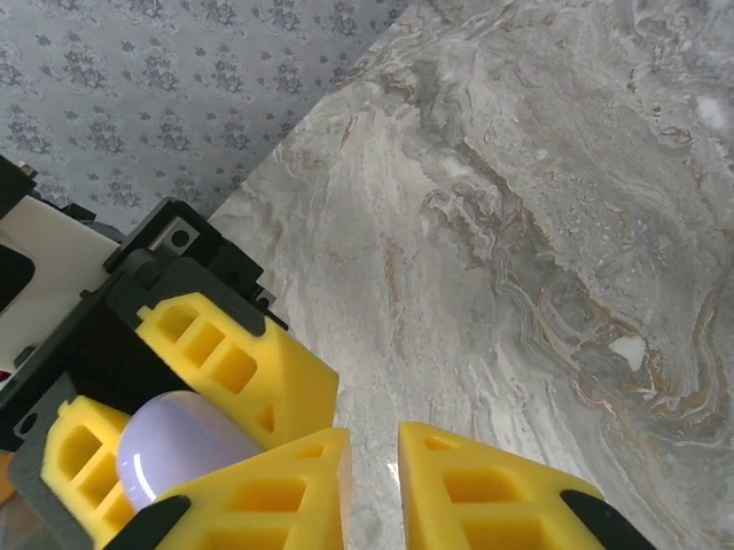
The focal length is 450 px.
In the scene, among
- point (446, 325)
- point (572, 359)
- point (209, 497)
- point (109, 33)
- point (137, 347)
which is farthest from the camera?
point (109, 33)

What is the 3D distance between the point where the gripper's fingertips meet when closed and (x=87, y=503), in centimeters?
6.9

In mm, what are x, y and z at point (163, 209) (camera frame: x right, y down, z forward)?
(-64, -20, 139)

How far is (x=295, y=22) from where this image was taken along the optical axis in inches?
24.04

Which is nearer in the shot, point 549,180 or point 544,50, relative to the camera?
point 549,180

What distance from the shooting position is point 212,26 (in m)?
0.572

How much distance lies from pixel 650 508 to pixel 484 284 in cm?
17.5

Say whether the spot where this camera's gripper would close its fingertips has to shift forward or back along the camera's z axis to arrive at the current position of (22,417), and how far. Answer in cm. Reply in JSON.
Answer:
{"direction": "forward", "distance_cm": 2.7}

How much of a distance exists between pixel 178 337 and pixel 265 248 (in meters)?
0.448

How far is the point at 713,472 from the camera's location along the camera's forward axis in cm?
22.6

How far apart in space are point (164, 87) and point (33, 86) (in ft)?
0.473

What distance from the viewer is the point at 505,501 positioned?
7.0cm

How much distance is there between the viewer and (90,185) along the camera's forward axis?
622 millimetres

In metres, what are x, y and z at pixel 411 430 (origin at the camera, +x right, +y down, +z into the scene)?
(0.008, 0.030, 0.086)

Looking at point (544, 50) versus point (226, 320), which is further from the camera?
point (544, 50)

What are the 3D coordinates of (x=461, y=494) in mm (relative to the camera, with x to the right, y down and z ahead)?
(15, 36, 72)

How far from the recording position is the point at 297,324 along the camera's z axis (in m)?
0.459

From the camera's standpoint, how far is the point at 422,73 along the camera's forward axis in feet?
1.706

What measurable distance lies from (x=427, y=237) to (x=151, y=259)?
0.306m

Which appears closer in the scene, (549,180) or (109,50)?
(549,180)

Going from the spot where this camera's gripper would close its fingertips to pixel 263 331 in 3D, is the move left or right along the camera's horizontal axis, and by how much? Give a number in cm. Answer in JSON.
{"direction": "left", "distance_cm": 2.6}

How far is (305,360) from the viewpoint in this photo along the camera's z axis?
4.43 inches

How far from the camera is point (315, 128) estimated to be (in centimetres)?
60.8

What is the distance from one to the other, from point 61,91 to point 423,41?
1.472 ft

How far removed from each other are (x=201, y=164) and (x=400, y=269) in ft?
1.378

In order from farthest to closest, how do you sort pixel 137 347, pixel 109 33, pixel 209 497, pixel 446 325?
pixel 109 33 > pixel 446 325 > pixel 137 347 > pixel 209 497

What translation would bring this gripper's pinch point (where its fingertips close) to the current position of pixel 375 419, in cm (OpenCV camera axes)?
(0.4, 8.0, 26.3)
